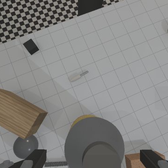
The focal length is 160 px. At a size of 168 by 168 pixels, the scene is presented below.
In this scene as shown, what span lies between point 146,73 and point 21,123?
248 millimetres

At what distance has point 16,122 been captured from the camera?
0.747 feet

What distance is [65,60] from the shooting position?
313 millimetres

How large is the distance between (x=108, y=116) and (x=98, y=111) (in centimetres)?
2.0

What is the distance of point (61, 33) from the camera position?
32.2 centimetres

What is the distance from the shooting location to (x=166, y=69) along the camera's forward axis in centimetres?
31.8

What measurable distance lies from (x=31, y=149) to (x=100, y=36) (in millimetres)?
246

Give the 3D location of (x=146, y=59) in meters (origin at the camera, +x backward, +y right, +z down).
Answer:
(-0.319, 0.129, -0.050)

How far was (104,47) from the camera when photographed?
0.321 m

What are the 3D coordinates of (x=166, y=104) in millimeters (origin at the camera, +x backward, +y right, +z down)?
(-306, 162, 40)

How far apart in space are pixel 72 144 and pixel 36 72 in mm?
189

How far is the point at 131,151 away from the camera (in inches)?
11.36

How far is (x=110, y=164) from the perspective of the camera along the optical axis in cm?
12.0

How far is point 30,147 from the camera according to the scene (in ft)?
0.820
